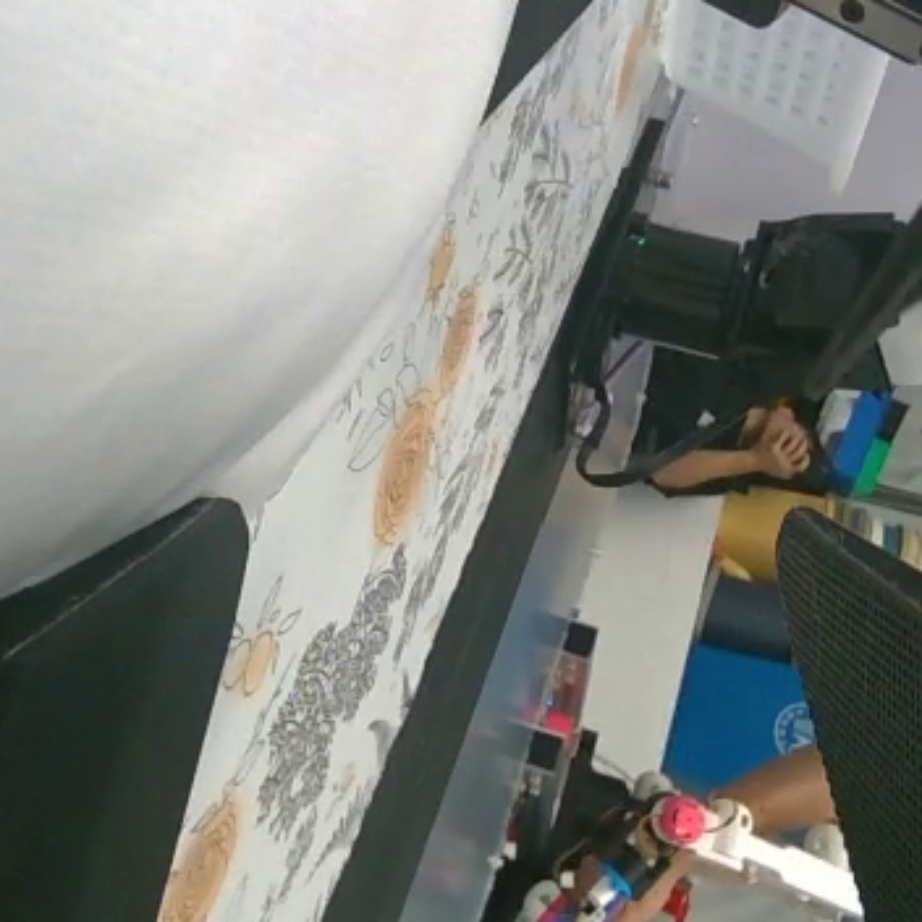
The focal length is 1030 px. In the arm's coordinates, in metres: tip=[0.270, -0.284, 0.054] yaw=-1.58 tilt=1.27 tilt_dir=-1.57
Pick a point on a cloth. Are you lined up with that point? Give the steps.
Cloth: at (95, 61)
Where the gripper would land if lowered vertically: (219, 445)
Offset right in the picture ≈ -0.026 m
Offset up in the picture ≈ 0.086 m
Picture right, in the arm's axes = (cos(yaw), sin(yaw)) = (cos(-1.58), sin(-1.58)) = (-0.009, -1.000)
Picture up, in the arm's axes = (-sin(yaw), cos(yaw)) = (1.000, -0.009)
Move = offset right × picture right + offset up × picture up = -0.026 × (-0.009, -1.000) + 0.086 × (1.000, -0.009) = (0.086, 0.025) m
Target = tip + move = (0.270, -0.284) + (0.086, 0.025) = (0.356, -0.259) m
Distance to move = √(0.086² + 0.025²) = 0.090 m
Lined up (within 0.02 m)? 0.090 ≥ 0.02, so no
